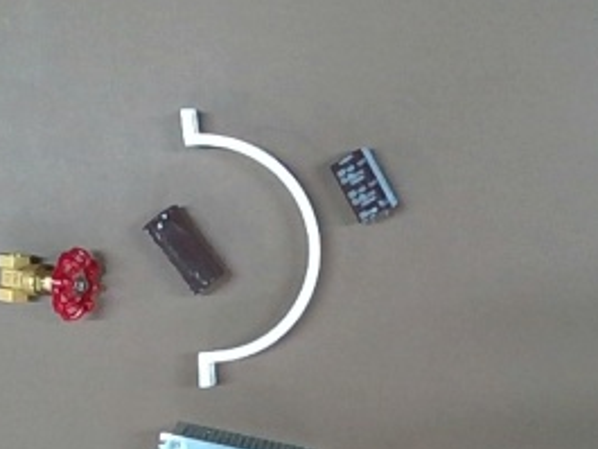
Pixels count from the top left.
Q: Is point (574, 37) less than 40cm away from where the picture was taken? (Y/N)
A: N.
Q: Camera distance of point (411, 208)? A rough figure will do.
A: 64cm.
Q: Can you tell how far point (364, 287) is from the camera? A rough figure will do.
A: 64cm.
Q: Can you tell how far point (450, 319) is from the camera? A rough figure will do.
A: 64cm.
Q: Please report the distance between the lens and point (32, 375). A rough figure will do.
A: 65cm.
